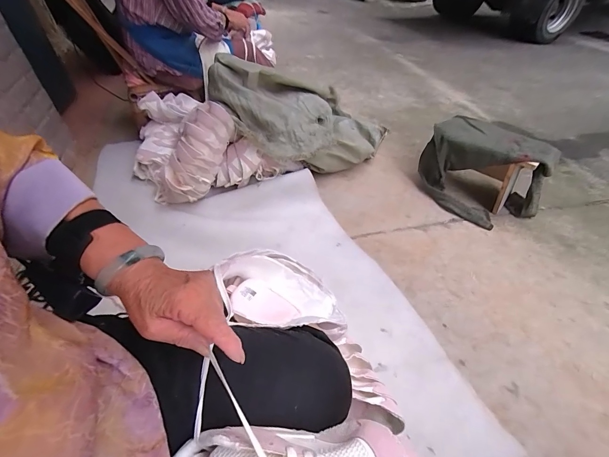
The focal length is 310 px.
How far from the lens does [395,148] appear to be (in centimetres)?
142.2

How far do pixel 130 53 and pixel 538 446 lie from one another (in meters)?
1.667

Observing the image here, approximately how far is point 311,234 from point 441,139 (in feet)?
2.004

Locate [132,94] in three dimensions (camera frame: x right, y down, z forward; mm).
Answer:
(-679, -530, 1219)

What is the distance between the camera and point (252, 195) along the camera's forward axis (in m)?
1.121

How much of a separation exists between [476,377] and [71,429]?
800 millimetres

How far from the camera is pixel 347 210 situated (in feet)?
3.663

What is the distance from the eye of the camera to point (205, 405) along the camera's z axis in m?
0.315

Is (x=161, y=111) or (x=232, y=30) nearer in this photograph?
(x=161, y=111)

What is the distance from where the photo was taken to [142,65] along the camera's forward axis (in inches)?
46.11

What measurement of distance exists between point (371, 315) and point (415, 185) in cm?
65.5

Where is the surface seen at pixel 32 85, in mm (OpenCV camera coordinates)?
(-874, -459, 990)

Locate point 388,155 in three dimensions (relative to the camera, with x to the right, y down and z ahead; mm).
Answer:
(378, -329, 1393)

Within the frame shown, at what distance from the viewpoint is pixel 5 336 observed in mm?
190

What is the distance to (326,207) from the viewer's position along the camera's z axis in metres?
1.112

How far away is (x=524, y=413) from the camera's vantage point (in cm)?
66.8

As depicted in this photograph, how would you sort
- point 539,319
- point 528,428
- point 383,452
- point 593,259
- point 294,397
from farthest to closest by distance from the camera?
point 593,259 > point 539,319 > point 528,428 > point 294,397 > point 383,452

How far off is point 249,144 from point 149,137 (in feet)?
1.381

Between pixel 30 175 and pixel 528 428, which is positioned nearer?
pixel 30 175

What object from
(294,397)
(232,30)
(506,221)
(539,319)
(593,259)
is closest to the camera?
(294,397)

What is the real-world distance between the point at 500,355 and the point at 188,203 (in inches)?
40.68

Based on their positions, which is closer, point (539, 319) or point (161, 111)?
point (539, 319)

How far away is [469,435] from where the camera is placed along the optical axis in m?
0.625
